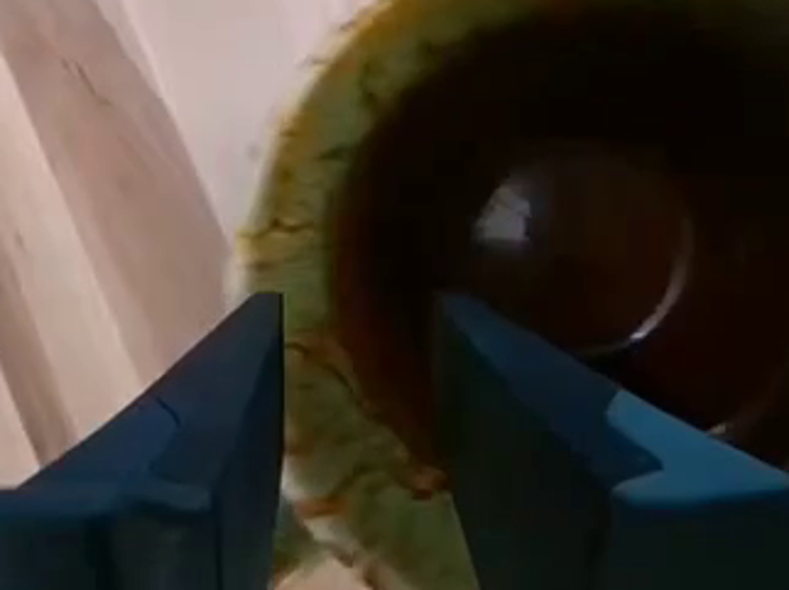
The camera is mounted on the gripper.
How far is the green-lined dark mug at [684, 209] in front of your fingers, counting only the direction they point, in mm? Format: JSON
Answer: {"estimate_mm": 72}
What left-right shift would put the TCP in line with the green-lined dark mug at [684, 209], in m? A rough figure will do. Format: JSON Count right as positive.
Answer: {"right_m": 0.08}
